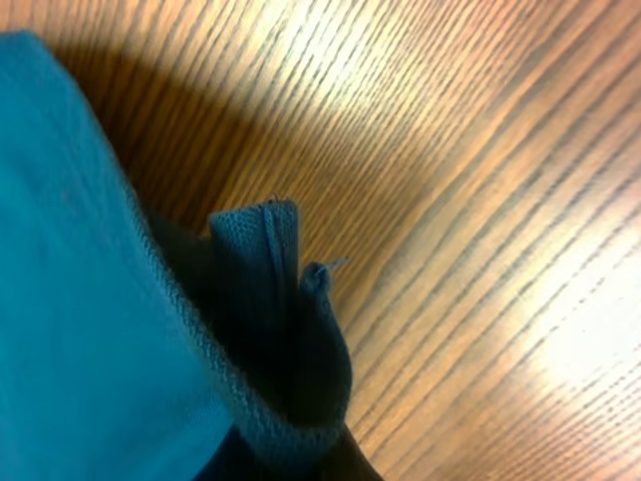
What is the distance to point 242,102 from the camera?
7.64 inches

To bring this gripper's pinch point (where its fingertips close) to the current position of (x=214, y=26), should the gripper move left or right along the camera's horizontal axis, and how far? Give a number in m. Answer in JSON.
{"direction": "left", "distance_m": 0.039}

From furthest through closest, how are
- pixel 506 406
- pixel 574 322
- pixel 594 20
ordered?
pixel 506 406
pixel 574 322
pixel 594 20

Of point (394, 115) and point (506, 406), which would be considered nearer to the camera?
point (394, 115)

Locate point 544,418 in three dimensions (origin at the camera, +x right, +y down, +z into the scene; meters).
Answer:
(0.107, 0.085, 0.215)

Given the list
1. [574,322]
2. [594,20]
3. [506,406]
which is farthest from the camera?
[506,406]

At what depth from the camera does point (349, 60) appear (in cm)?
17.9

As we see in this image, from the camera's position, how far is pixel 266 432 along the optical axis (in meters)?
0.07

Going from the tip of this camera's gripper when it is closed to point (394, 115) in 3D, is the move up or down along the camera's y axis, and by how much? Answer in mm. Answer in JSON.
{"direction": "up", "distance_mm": 86}

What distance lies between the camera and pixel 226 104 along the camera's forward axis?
0.20m

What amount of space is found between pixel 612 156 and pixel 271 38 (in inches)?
5.60

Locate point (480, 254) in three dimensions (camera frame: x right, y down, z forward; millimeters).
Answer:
(69, 6, 195)

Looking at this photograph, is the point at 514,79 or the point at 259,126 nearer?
the point at 514,79

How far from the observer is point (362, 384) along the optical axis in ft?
0.76

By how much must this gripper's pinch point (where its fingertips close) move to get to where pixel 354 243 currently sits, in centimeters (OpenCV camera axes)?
(2.3, -3.3, 11.1)

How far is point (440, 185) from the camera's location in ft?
0.62

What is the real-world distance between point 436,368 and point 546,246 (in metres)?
0.08

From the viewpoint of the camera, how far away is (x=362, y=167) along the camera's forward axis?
0.19 m

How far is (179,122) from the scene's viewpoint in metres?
0.20

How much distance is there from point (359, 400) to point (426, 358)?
4.5 centimetres

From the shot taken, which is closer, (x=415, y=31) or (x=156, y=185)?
(x=415, y=31)

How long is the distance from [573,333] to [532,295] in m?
0.03

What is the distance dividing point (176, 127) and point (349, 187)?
0.09m

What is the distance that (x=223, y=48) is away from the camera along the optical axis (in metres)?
0.19

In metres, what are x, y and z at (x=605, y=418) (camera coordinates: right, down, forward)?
(0.130, 0.082, 0.208)

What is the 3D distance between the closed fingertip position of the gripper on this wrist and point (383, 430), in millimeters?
165

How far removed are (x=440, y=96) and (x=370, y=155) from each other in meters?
0.04
